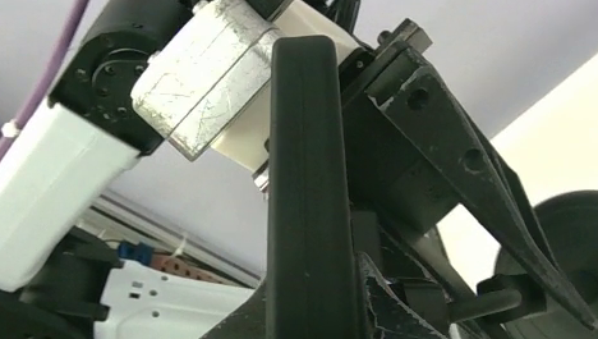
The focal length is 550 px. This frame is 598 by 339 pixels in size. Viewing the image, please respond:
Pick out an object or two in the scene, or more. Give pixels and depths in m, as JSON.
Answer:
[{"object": "black phone", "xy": [309, 187], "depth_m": 0.097}]

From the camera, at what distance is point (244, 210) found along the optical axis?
798mm

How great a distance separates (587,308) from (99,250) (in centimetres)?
36.2

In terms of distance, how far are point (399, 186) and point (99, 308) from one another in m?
0.283

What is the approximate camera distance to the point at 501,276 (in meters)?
0.210

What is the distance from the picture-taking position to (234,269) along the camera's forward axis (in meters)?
0.833

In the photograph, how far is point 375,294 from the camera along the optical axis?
10.7 cm

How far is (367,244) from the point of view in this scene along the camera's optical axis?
19.2 centimetres

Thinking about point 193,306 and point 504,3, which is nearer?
point 193,306

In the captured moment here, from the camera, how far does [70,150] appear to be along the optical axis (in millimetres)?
301

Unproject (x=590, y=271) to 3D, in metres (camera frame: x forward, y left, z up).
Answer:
(0.242, -0.134, -0.047)

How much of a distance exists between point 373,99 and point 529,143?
0.493 m

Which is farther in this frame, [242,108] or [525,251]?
[525,251]

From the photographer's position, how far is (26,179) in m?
0.320

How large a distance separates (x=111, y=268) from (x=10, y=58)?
13.31 inches

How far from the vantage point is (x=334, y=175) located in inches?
3.87

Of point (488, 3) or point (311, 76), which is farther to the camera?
point (488, 3)

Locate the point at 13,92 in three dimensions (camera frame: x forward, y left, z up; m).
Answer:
(0.671, 0.334, 0.089)
